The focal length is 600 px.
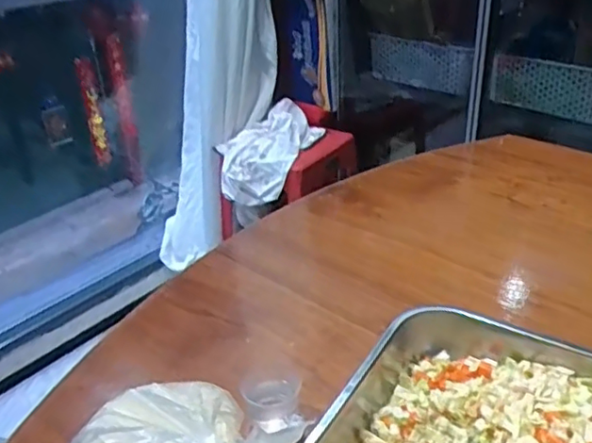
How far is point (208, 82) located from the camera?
5.836 feet

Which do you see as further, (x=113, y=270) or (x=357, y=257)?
(x=113, y=270)

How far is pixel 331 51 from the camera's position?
1.813 metres

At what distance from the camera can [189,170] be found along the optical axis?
1.901 meters

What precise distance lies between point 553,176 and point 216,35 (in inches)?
51.36

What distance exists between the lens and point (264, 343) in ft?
1.480

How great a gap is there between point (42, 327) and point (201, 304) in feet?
4.338

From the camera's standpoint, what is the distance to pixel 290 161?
1.586 meters

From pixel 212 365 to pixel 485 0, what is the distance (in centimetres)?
131.5

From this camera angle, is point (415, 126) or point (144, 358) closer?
point (144, 358)

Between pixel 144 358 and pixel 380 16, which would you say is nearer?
pixel 144 358

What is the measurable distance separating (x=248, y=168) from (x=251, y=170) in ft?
0.051

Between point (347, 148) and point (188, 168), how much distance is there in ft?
1.766

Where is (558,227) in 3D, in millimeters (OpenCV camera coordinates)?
(258, 6, 579)

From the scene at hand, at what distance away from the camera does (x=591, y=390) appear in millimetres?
362

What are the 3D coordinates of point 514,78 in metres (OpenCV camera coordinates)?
(0.564, -0.369, 1.520)

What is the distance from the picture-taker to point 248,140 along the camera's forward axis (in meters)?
1.639

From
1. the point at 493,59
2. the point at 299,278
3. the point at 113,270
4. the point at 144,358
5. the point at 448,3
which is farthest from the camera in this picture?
the point at 448,3

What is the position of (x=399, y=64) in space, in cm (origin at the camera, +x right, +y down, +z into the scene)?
(32.4, -49.2, 185.6)

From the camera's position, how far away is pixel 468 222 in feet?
1.945

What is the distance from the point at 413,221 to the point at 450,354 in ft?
0.636

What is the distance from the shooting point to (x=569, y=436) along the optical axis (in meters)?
0.328

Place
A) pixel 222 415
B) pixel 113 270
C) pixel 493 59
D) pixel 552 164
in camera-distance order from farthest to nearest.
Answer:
pixel 113 270 → pixel 493 59 → pixel 552 164 → pixel 222 415
